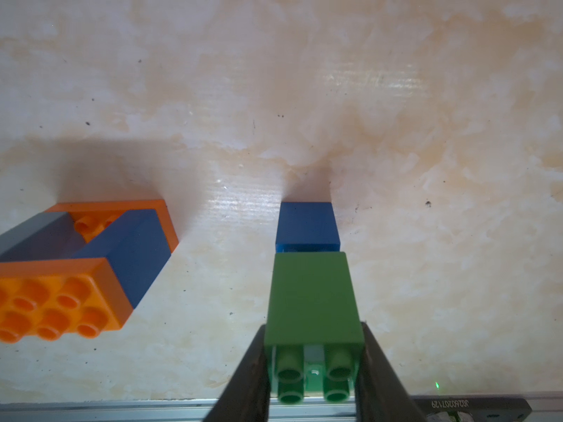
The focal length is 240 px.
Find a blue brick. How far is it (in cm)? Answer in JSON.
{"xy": [307, 226], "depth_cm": 12.1}
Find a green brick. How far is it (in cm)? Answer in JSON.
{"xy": [312, 296], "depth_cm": 7.4}
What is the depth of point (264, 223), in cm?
15.3
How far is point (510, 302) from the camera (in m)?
0.201
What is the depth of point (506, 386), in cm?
26.5
